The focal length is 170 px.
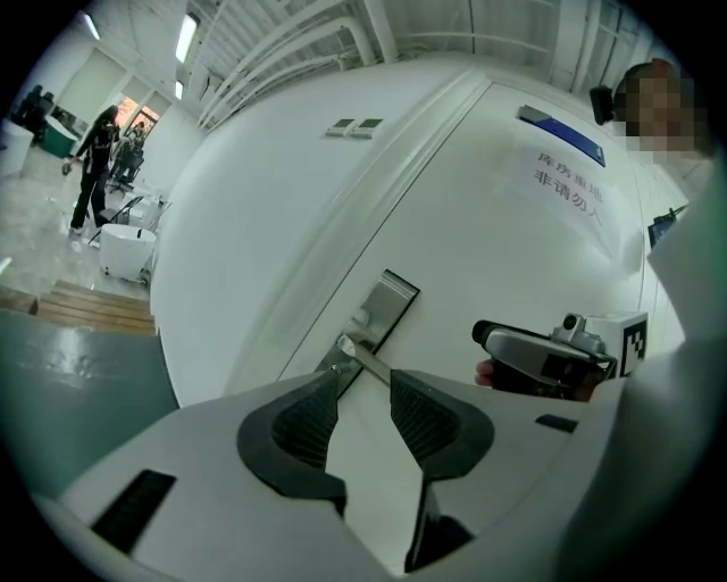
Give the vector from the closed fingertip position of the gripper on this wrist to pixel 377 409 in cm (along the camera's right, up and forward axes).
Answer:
(1.6, -15.2, 14.6)

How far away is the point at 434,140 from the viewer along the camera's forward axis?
31.3 cm

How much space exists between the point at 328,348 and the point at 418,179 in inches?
15.06

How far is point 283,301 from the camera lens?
1.100 feet

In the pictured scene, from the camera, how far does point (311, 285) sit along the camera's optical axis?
329mm

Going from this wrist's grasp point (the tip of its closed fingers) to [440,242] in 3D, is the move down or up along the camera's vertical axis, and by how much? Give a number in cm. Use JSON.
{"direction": "up", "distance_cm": 13.3}

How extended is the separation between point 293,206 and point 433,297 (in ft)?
1.341

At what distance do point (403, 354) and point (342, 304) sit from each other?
0.454 ft

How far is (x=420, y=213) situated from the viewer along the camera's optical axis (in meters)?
0.298

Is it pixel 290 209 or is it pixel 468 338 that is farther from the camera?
pixel 290 209

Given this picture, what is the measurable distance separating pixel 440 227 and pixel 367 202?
149 mm

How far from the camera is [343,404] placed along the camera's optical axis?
27.6cm

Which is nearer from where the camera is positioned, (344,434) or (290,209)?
(344,434)

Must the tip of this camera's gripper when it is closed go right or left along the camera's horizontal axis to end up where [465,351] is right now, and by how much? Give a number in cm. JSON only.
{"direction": "right", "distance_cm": 14.7}

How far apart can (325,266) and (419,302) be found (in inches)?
7.34

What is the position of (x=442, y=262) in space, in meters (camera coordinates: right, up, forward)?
(0.132, 0.045, 0.270)

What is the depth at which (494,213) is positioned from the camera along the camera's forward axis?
25.0 centimetres

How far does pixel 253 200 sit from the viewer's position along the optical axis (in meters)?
0.508

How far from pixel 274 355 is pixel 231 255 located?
1.269ft

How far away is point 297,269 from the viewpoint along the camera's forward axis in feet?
1.093

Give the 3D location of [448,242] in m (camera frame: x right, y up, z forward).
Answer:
(0.145, 0.079, 0.272)

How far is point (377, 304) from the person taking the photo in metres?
0.286

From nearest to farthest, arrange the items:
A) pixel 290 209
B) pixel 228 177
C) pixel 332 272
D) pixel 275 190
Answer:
pixel 332 272 < pixel 290 209 < pixel 275 190 < pixel 228 177

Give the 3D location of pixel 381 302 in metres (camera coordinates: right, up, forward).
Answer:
(0.030, -0.024, 0.284)

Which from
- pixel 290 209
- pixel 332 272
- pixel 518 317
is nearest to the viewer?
pixel 518 317

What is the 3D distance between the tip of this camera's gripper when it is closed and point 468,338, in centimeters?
19.8

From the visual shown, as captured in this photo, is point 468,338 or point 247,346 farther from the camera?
point 247,346
